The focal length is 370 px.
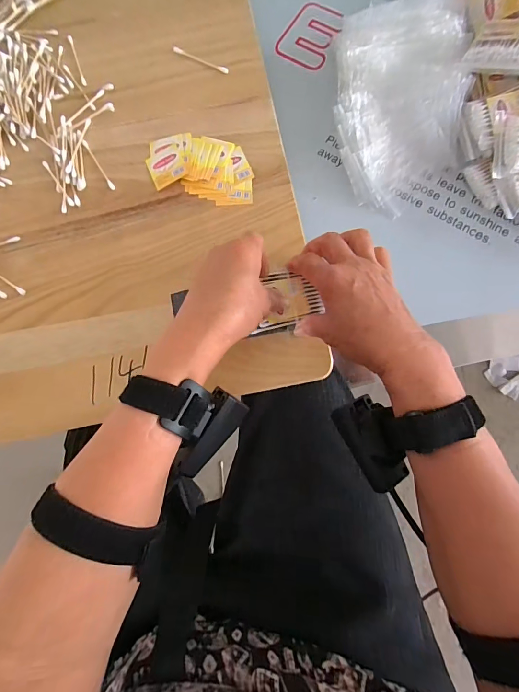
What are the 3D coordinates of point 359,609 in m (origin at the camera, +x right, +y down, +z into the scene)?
(0.080, 0.210, 0.306)

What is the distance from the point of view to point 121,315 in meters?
0.372

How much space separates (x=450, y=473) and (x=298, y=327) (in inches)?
6.80

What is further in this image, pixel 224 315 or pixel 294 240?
pixel 294 240

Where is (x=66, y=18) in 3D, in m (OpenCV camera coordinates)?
(-0.230, -0.391, 0.417)

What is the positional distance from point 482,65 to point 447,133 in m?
0.067

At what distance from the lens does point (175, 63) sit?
401mm

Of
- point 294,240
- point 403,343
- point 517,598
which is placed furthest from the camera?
point 294,240

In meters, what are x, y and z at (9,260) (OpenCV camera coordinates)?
(-0.264, -0.091, 0.388)

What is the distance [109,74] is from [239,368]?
1.211 ft

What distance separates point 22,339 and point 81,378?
77mm

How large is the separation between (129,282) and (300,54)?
37.4cm

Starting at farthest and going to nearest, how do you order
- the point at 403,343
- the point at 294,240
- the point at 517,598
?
the point at 294,240 → the point at 403,343 → the point at 517,598

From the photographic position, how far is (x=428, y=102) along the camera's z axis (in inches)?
14.76

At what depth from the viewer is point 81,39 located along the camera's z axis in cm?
41.3

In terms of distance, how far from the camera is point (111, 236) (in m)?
0.384

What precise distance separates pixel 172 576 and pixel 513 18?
2.242 feet

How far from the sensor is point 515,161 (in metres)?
0.363

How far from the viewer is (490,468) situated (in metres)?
0.233

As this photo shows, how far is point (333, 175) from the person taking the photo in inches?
17.13

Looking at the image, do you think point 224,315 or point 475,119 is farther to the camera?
point 475,119

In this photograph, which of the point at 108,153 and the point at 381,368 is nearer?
the point at 381,368

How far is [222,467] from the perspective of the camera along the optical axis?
38.2 centimetres
